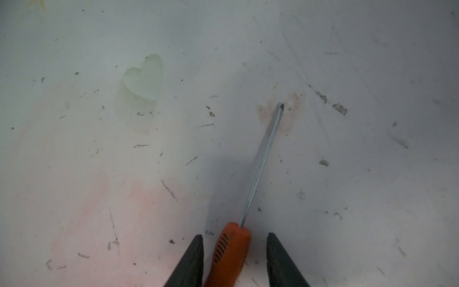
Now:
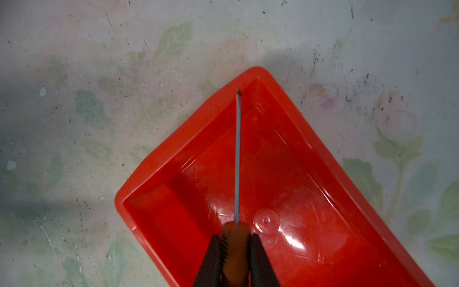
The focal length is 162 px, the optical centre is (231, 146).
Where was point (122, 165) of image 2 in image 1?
out of view
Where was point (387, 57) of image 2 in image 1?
out of view
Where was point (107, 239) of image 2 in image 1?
out of view
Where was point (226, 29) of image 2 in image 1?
out of view
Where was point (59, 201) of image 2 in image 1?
out of view
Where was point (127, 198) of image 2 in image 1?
out of view
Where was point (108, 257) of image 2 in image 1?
out of view
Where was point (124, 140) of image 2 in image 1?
out of view
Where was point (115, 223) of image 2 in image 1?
out of view
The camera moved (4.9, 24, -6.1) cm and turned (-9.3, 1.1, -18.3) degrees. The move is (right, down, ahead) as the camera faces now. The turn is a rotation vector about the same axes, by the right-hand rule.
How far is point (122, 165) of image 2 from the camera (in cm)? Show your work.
Same point in image 1: out of view, so can't triangulate
Depth ~ 17.8 cm
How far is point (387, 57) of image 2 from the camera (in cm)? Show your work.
Same point in image 1: out of view, so can't triangulate
Depth ~ 14.5 cm
